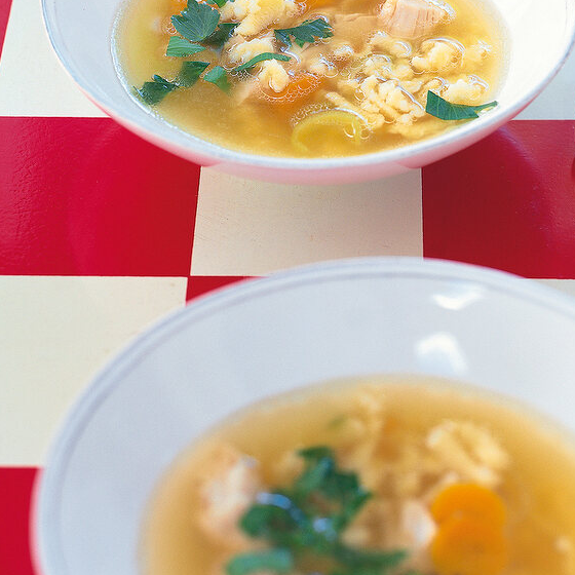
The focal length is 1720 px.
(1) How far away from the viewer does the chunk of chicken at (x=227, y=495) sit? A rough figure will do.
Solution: 55 centimetres
